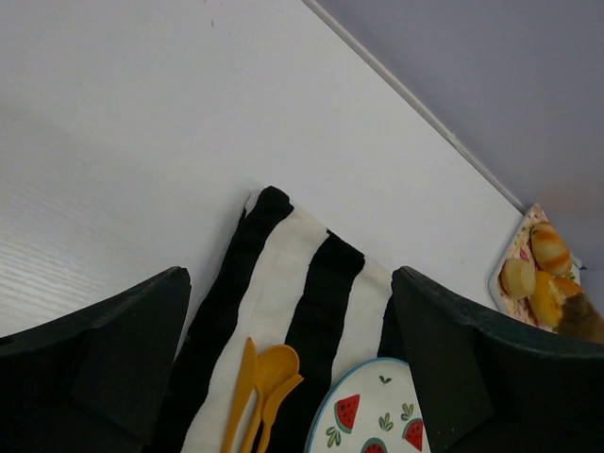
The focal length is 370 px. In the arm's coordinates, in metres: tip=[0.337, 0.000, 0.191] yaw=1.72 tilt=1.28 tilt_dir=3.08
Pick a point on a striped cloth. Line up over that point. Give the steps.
Striped cloth: at (294, 287)
Where the gripper would land: (166, 312)
Gap right in the image ≈ 0.120 m
Gap up in the image ≈ 0.032 m
Image right, in the arm's axes = (cos(yaw), sin(yaw)) = (cos(1.72), sin(1.72)) = (-0.149, 0.989)
Image up, in the arm's axes = (-sin(yaw), cos(yaw)) = (-0.989, -0.149)
Move = gap right × image right + gap up × image up = 0.120 × (-0.149, 0.989) + 0.032 × (-0.989, -0.149) = (-0.050, 0.114) m
Target = tip + move = (0.337, 0.000) + (-0.050, 0.114) = (0.287, 0.114) m
Length of the move = √((-0.050)² + 0.114²) = 0.124 m
Lined up before the move (within 0.02 m)? 0.124 ≥ 0.02, so no
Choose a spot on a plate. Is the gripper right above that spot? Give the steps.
Plate: at (370, 414)
Where the gripper would land: (166, 312)
Gap right in the image ≈ 0.215 m
Gap up in the image ≈ -0.090 m
Image right, in the arm's axes = (cos(yaw), sin(yaw)) = (cos(1.72), sin(1.72)) = (-0.149, 0.989)
Image up, in the arm's axes = (-sin(yaw), cos(yaw)) = (-0.989, -0.149)
Move = gap right × image right + gap up × image up = 0.215 × (-0.149, 0.989) + (-0.090) × (-0.989, -0.149) = (0.057, 0.226) m
Target = tip + move = (0.337, 0.000) + (0.057, 0.226) = (0.394, 0.226) m
Length of the move = √(0.057² + 0.226²) = 0.233 m
Lined up (within 0.02 m)? 0.233 ≥ 0.02, so no
